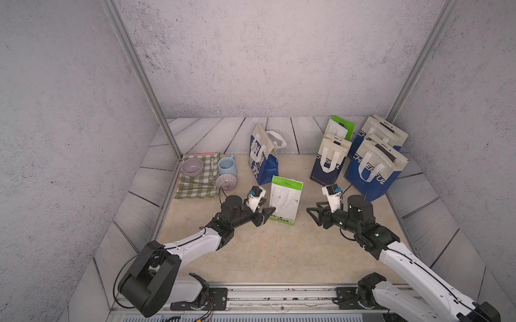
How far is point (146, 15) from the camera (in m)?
0.75
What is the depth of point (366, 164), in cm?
94.6
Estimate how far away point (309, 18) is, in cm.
75.6
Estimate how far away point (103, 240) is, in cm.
68.8
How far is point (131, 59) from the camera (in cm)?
82.6
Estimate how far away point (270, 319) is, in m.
0.71
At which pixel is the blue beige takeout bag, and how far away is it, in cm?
(375, 125), 101.1 cm
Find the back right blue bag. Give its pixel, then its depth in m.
(371, 171), 0.946 m
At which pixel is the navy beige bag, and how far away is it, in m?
(334, 148), 0.911 m
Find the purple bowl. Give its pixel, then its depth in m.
(190, 167), 1.134 m
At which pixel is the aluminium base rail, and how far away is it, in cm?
(311, 298), 75.8 cm
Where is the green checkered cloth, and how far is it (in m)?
(203, 185), 1.087 m
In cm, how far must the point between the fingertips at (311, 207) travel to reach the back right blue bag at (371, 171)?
38.6
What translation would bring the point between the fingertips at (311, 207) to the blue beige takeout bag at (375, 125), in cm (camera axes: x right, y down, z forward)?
37.5, -36.5, 23.4
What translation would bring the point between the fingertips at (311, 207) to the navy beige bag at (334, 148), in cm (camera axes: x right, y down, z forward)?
13.5, -24.0, 13.4
